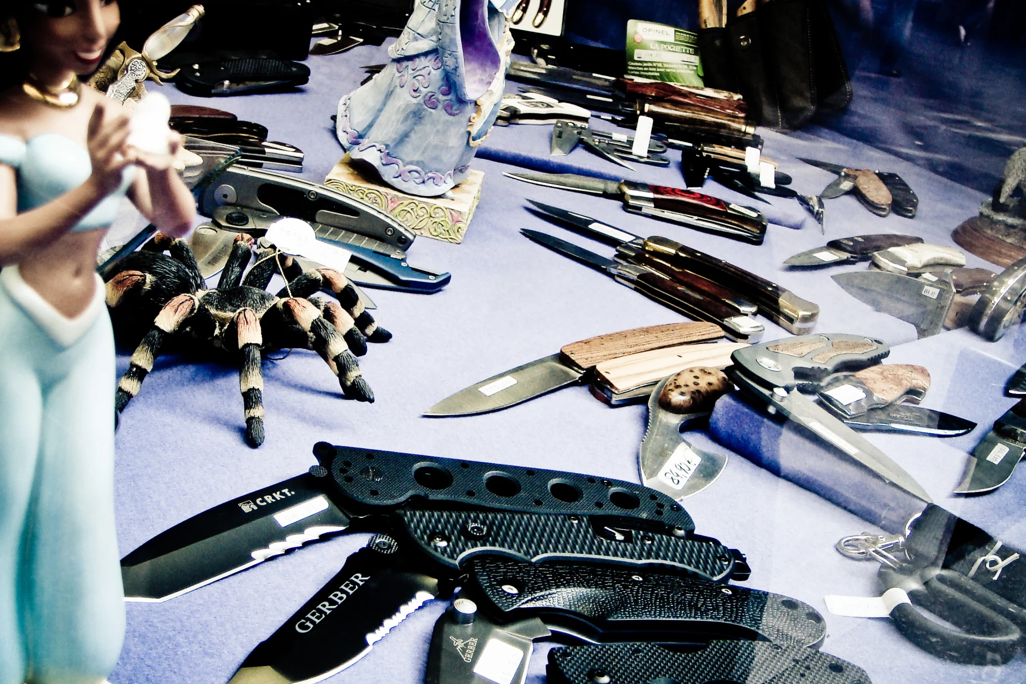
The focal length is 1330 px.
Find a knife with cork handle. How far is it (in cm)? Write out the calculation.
Pixel: (580, 367)
Endpoints: (424, 411), (720, 328)
Apparent span = sqrt((720 - 424)^2 + (411 - 328)^2) = 307 px
True span ≈ 13.8 cm
Distance = focal length * true span / apparent span = 1330 * 13.8 / 307 = 59.8 cm
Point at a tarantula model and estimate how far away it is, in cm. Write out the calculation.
Pixel: (235, 317)
Endpoints: (108, 299), (389, 338)
Apparent span = sqrt((389 - 108)^2 + (338 - 299)^2) = 284 px
True span ≈ 10.8 cm
Distance = focal length * true span / apparent span = 1330 * 10.8 / 284 = 50.6 cm
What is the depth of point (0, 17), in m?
0.283
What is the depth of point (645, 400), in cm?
58.7
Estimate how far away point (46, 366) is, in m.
0.300
